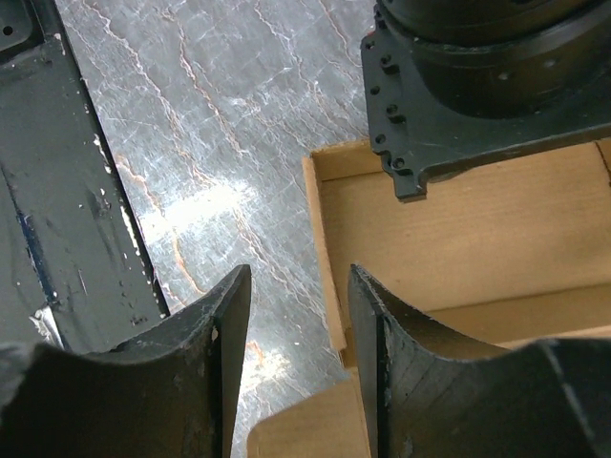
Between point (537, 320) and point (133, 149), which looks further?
point (133, 149)

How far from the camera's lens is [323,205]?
0.727 feet

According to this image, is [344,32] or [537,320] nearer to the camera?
[537,320]

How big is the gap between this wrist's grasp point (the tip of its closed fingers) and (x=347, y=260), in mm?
75

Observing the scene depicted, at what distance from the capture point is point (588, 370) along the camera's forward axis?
0.03 meters

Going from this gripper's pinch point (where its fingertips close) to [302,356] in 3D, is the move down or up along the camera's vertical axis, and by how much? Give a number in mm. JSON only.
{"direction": "down", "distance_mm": 55}

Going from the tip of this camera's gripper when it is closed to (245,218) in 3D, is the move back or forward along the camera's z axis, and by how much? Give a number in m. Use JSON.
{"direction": "forward", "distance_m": 0.074}

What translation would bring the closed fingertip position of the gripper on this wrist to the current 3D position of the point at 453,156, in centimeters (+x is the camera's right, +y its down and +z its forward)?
(4.9, -4.1, -3.4)

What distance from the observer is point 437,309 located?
0.706 feet

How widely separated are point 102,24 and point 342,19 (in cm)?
15.4

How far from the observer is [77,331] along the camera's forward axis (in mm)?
220

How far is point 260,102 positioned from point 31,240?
16.4 centimetres

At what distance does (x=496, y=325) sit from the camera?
7.54 inches

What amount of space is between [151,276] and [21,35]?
0.564 feet

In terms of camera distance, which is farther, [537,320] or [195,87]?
[195,87]

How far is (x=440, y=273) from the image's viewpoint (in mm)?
216

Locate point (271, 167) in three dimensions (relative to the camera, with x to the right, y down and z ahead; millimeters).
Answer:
(-19, -38, 226)

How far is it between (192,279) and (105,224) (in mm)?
63

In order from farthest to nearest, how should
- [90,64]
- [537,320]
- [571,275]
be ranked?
[90,64] > [571,275] > [537,320]

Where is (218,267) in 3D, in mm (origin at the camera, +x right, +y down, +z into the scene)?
(-51, 23, 222)

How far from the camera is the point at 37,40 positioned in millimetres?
235

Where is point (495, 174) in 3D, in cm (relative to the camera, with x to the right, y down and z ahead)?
(11.4, -3.3, 22.0)

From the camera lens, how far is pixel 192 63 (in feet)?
0.77

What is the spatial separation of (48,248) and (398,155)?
0.21m

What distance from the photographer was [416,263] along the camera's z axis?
0.713 feet

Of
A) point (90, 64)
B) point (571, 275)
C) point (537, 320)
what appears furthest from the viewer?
point (90, 64)

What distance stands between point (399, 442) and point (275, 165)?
0.17 metres
